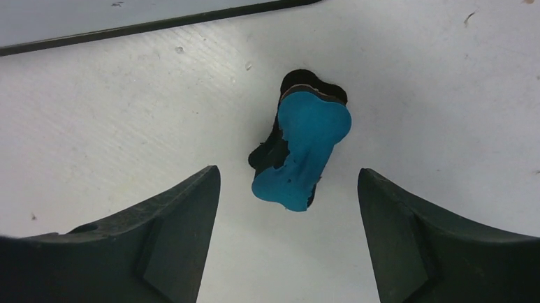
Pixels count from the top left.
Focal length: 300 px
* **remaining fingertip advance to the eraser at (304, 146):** 0.7 in
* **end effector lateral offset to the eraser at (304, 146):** right 0.3 in
